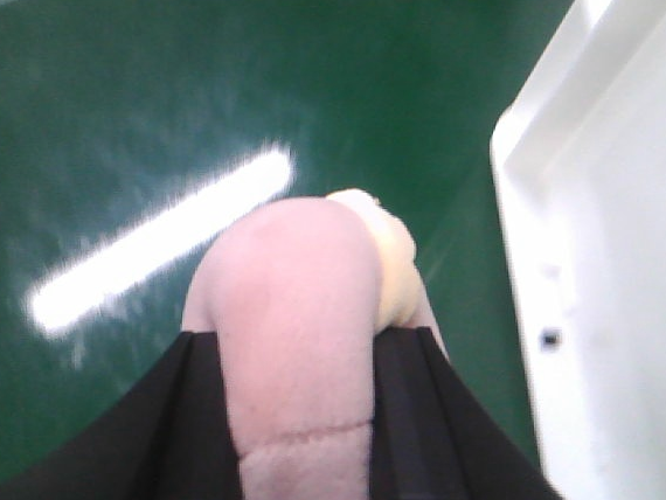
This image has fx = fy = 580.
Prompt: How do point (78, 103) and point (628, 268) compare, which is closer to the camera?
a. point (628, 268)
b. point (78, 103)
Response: a

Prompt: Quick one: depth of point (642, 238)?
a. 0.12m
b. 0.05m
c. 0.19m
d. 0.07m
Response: c

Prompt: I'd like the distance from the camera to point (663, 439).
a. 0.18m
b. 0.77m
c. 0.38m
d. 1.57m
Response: a

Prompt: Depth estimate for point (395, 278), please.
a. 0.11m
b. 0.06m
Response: a

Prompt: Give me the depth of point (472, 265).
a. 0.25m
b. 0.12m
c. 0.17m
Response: a

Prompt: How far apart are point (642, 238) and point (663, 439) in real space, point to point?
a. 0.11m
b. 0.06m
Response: b

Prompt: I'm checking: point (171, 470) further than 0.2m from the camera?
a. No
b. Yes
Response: a

